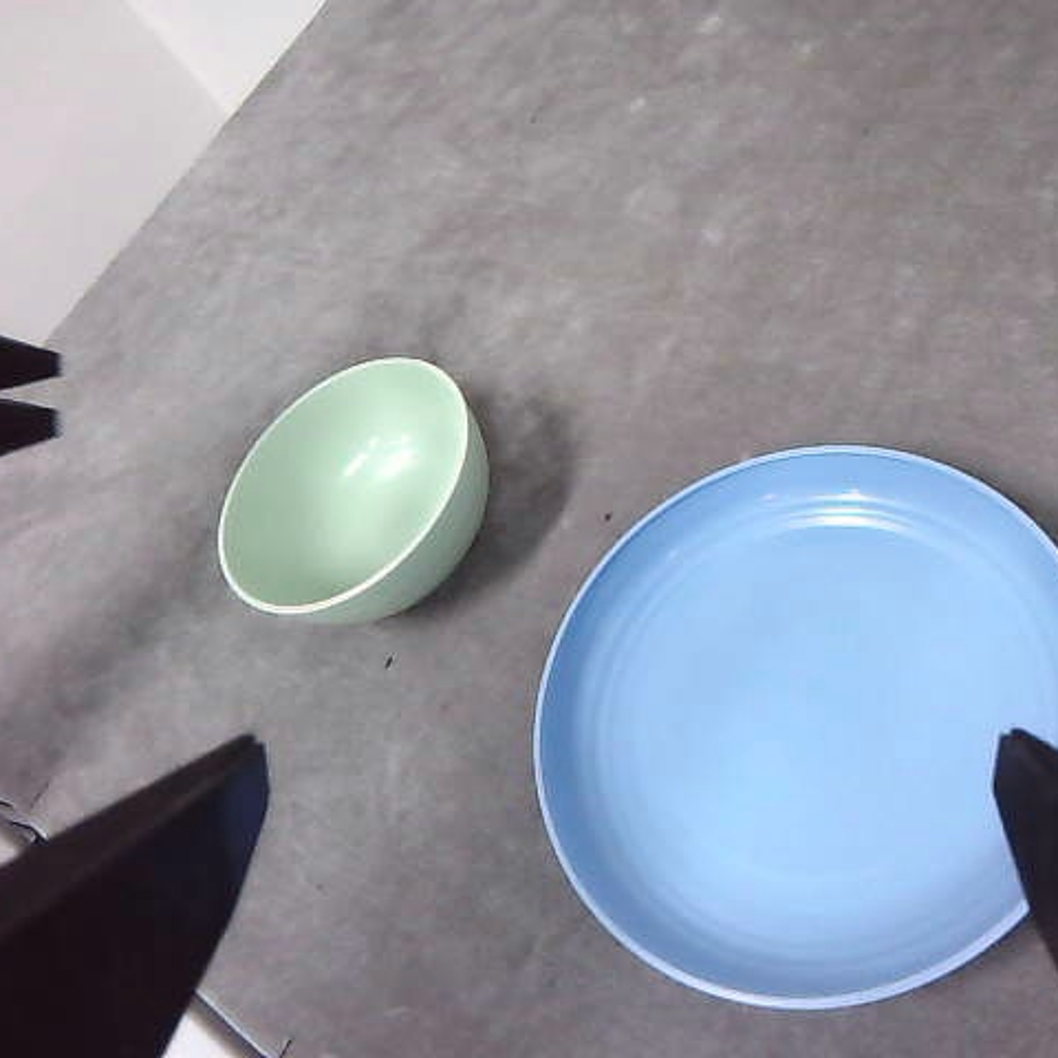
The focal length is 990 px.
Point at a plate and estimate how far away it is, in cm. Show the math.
Location: (823, 715)
Opposite edges: (675, 980), (956, 471)
Size in the image = sqrt((956 - 675)^2 + (980 - 471)^2) = 581 px
True size ≈ 19.5 cm
Distance from the camera = focal length * true size / size in the image = 990 * 19.5 / 581 = 33.2 cm
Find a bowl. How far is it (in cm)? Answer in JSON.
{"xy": [351, 492], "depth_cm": 50.5}
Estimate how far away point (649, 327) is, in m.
0.491
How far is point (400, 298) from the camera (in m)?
0.592
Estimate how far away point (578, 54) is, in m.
0.645
